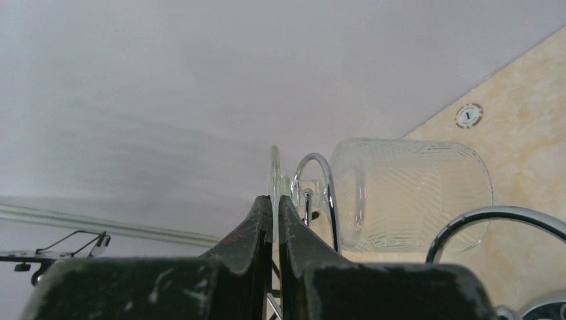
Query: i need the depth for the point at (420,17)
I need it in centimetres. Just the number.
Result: 35.9
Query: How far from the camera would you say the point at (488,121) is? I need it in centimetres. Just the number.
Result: 41.4
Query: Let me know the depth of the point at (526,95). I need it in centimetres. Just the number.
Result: 37.9
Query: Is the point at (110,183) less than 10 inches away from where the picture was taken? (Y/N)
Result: N.
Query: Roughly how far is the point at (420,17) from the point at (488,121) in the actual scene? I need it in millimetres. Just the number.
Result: 183
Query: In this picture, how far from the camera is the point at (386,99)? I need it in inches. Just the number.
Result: 18.6
